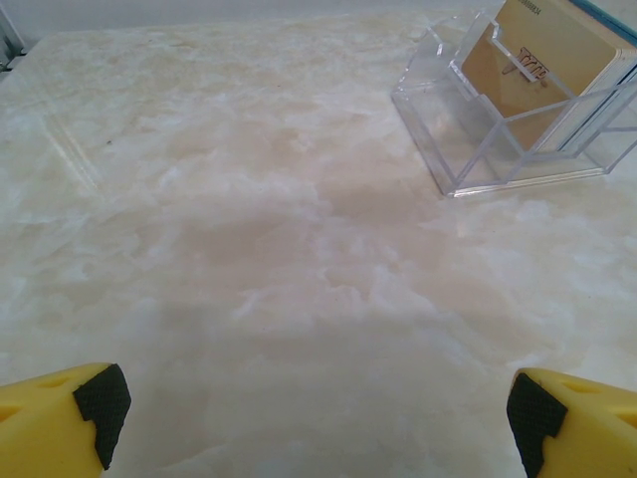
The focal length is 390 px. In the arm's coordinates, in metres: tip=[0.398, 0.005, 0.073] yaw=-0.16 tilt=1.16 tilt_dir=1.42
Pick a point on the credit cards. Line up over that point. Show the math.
Credit cards: pixel (532, 62)
Going straight down, the gripper lands at: (319, 448)
Error right in the image: about 0.113 m
Error up in the image: about 0.167 m
Image right, in the arm's axes = (cos(yaw), sin(yaw)) = (cos(-0.16), sin(-0.16)) = (0.987, -0.159)
Image up, in the arm's axes = (-sin(yaw), cos(yaw)) = (0.159, 0.987)
Move = error right * image right + error up * image up = 0.113 * (0.987, -0.159) + 0.167 * (0.159, 0.987) = (0.138, 0.147) m
Goal = tip + move = (0.398, 0.005) + (0.138, 0.147) = (0.536, 0.152) m
Distance to move = sqrt(0.138^2 + 0.147^2) = 0.202 m
Lined up already (within 0.02 m)? 0.202 >= 0.02, so no
